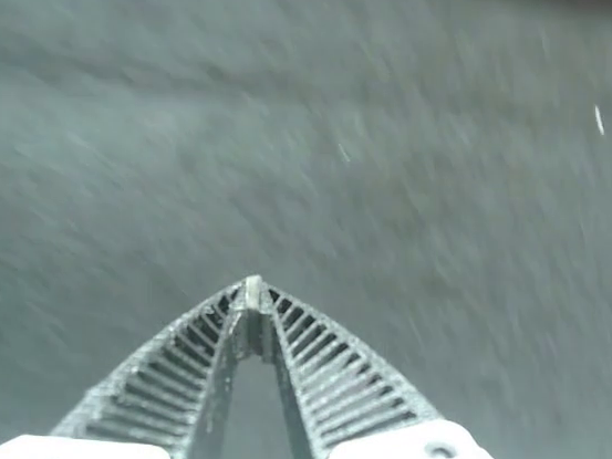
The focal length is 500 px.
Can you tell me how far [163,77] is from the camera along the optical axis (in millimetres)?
173

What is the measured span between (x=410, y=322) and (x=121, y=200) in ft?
0.329

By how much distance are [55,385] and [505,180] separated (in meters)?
0.161

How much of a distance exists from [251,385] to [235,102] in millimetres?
95

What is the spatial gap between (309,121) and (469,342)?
9.3 cm

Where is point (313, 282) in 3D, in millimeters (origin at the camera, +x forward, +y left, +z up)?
(162, -2, -17)

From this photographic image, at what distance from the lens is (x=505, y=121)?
0.191m

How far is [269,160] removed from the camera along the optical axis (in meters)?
0.171

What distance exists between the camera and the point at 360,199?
0.569 ft

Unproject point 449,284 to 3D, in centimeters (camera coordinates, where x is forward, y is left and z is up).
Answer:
(17.1, -4.9, -1.9)

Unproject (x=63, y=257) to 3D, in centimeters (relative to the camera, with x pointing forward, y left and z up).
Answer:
(15.0, 7.2, -0.8)

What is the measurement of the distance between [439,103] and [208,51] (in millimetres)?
87

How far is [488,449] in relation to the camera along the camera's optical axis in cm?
16.1

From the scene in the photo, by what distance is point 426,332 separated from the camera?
0.542 feet

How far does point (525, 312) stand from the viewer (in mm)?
174

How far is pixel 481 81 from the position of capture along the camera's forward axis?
19.4 centimetres

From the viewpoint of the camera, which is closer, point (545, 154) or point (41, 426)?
point (41, 426)

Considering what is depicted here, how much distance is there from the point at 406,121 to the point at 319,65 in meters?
0.038

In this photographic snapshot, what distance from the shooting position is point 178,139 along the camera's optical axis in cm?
16.8
